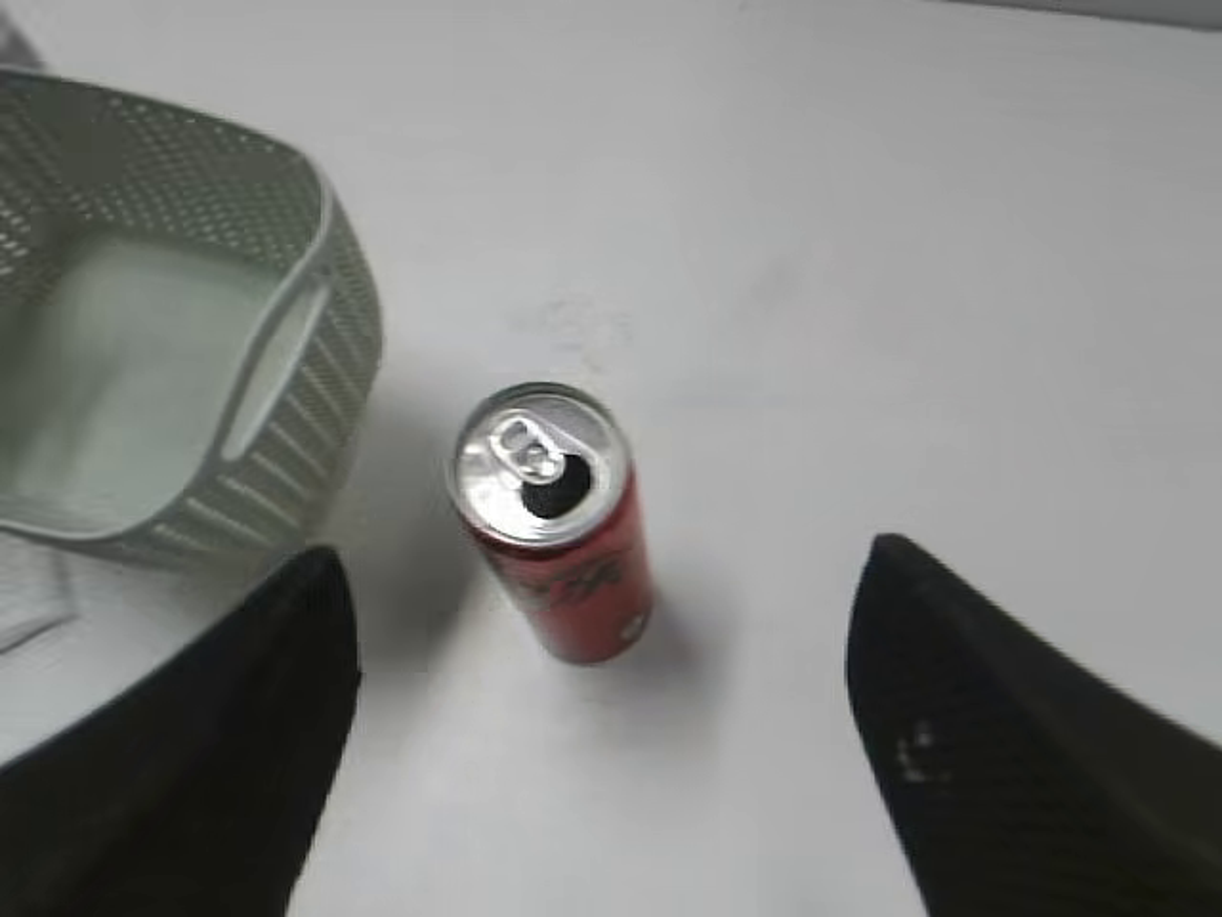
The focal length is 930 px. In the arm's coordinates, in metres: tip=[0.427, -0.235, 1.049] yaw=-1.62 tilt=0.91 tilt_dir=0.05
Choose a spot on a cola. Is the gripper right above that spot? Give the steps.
Cola: at (558, 520)
Going straight down, the gripper lands at: (683, 812)
Error right in the image: about -0.027 m
Error up in the image: about 0.065 m
Image right, in the arm's axes = (cos(yaw), sin(yaw)) = (cos(-1.62), sin(-1.62)) = (-0.049, -0.999)
Image up, in the arm's axes = (-sin(yaw), cos(yaw)) = (0.999, -0.049)
Move = error right * image right + error up * image up = -0.027 * (-0.049, -0.999) + 0.065 * (0.999, -0.049) = (0.066, 0.024) m
Goal = tip + move = (0.427, -0.235) + (0.066, 0.024) = (0.493, -0.211) m
Distance to move = sqrt(0.066^2 + 0.024^2) = 0.070 m
Lined up (within 0.02 m)? 0.070 >= 0.02, so no
